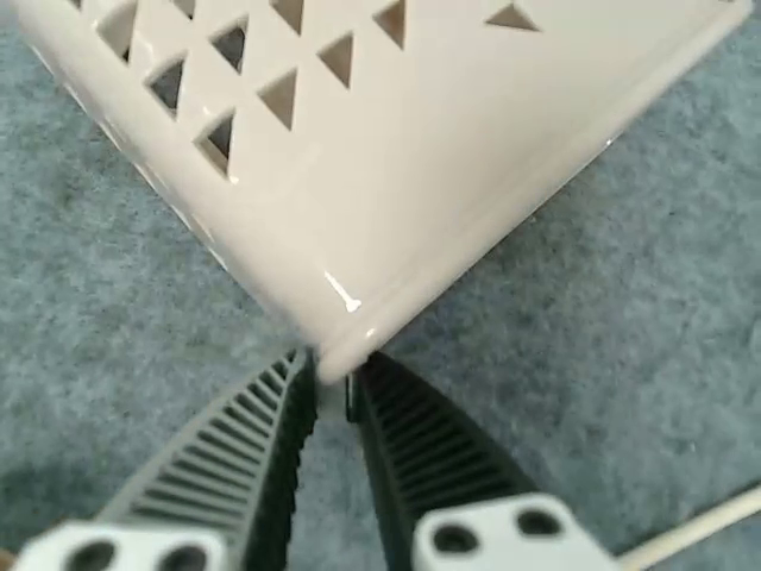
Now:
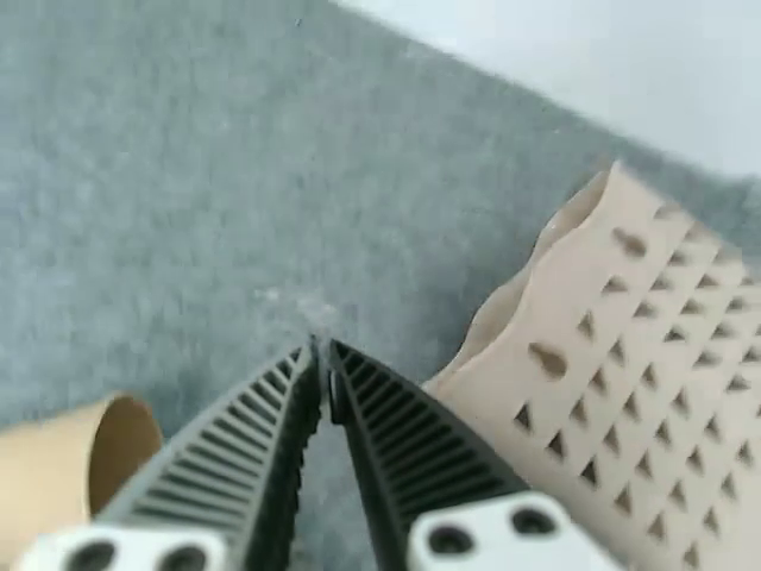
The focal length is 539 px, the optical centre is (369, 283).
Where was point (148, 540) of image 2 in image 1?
on the gripper
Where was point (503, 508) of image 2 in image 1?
on the gripper
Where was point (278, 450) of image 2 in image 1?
on the gripper
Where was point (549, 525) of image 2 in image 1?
on the gripper
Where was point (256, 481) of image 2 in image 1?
on the gripper
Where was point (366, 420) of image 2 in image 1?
on the gripper
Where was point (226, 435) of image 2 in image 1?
on the gripper
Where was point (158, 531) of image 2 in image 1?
on the gripper
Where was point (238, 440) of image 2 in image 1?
on the gripper
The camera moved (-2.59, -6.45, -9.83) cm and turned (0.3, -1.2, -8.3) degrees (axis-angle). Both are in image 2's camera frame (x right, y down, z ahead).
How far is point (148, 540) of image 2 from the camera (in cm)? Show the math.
In image 1: it moves with the camera, so can't triangulate
Depth ≈ 7.2 cm
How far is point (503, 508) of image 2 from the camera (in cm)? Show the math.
In image 1: it moves with the camera, so can't triangulate
Depth ≈ 7.7 cm
